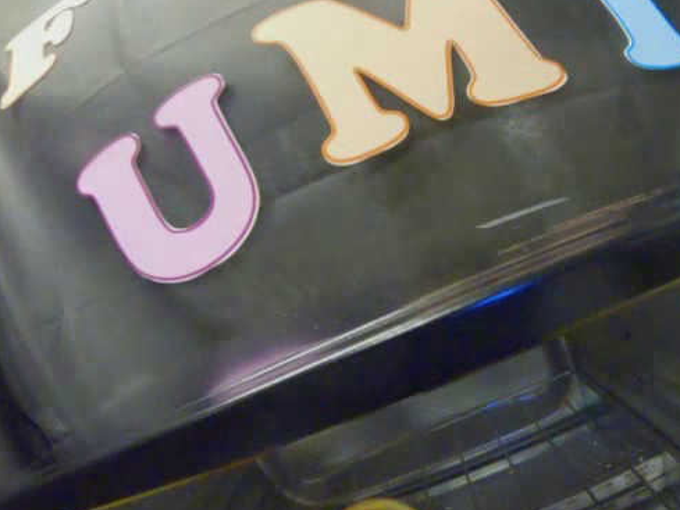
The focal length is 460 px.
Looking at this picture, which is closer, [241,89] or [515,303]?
[515,303]

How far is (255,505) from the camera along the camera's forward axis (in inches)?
9.21

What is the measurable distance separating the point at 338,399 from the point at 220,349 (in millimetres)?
615

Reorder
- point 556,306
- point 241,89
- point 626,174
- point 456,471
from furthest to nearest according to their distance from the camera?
point 241,89 → point 626,174 → point 456,471 → point 556,306

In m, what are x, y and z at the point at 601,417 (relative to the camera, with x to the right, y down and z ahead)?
(0.163, 0.110, 0.232)

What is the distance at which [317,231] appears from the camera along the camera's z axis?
59.8cm

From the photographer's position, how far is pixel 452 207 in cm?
56.4

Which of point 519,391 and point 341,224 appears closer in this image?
point 519,391

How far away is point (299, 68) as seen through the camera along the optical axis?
575 millimetres

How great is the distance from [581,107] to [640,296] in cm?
57.3

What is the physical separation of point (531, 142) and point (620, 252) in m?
0.530

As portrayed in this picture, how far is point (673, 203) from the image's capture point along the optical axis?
0.081 meters

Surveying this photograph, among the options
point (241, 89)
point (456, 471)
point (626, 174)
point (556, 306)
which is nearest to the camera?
point (556, 306)

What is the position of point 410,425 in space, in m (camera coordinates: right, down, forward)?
(0.051, 0.144, 0.311)

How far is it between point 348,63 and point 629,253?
0.575m

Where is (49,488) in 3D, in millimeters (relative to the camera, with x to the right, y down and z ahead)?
(-86, 64, 92)

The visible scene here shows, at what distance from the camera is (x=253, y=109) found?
1.953 feet

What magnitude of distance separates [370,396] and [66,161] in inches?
32.71

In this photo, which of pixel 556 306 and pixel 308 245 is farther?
pixel 308 245

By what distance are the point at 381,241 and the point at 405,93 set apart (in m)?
0.227

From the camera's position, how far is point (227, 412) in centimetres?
8.3

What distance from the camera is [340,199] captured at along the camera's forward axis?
1.929 ft

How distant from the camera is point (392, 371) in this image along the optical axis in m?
0.080
